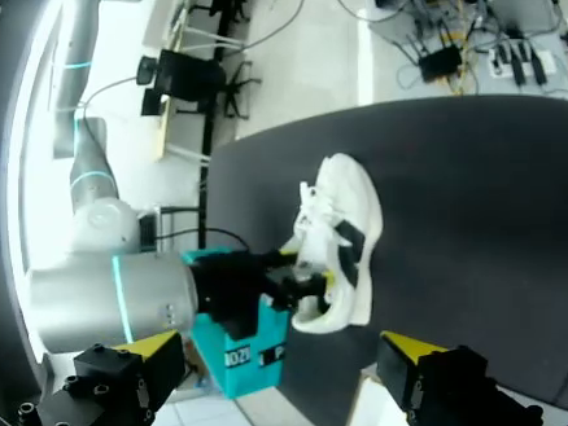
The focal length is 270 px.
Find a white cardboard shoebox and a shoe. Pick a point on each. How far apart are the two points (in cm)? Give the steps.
White cardboard shoebox: at (378, 422), depth ≈ 38.1 cm
Shoe: at (337, 228), depth ≈ 40.8 cm
Gap in the image plane ≈ 35.6 cm
Depth gap = 40.8 - 38.1 = 2.7 cm
Distance = sqrt(gap in the image plane^2 + depth gap^2) = sqrt(35.6^2 + 2.7^2) = 35.7 cm
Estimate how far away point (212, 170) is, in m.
1.054
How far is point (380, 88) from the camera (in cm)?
114.3
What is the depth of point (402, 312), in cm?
37.6
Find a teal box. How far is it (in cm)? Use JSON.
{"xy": [245, 367], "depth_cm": 59.8}
